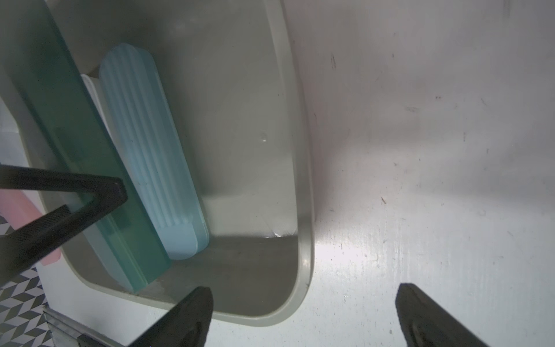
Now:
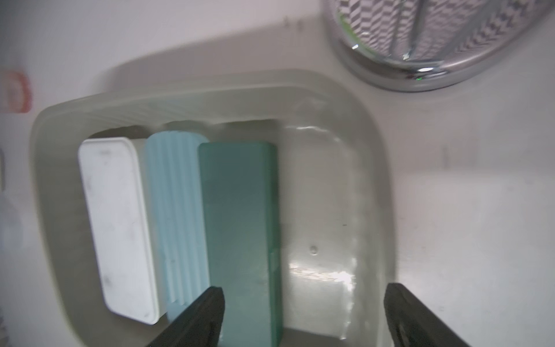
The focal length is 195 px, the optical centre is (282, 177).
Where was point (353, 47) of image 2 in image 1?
out of view
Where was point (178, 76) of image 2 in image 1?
out of view
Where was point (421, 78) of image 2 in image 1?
out of view
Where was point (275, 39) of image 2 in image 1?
out of view
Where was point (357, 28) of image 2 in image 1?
out of view
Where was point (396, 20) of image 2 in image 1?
out of view
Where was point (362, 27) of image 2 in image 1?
out of view
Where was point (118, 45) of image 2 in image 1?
out of view
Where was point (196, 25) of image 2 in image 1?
out of view
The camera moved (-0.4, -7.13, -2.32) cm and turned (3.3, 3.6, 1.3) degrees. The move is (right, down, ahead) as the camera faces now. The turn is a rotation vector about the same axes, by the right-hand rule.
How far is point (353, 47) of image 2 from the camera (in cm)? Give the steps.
In image 1: out of view, so can't triangulate
Depth by eye ≈ 14.3 cm
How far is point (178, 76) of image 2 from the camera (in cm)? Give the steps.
In image 1: out of view, so can't triangulate
Depth by eye ≈ 20.9 cm
